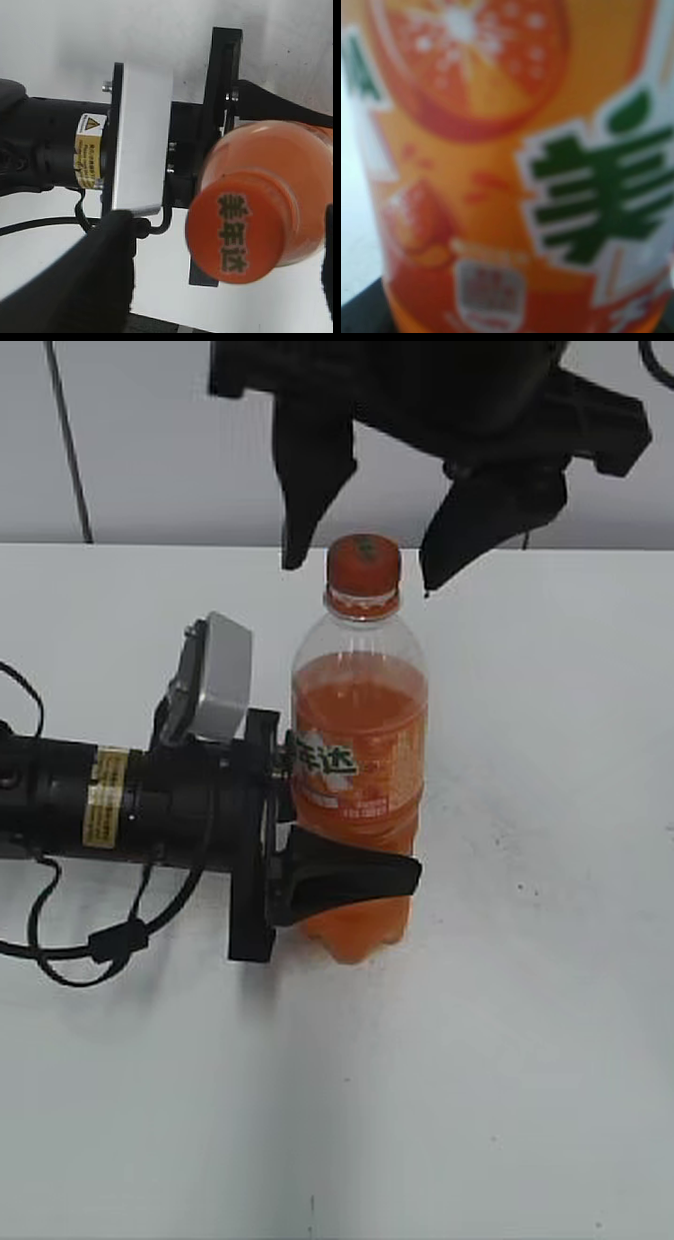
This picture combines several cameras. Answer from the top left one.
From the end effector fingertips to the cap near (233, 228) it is 0.4 centimeters.
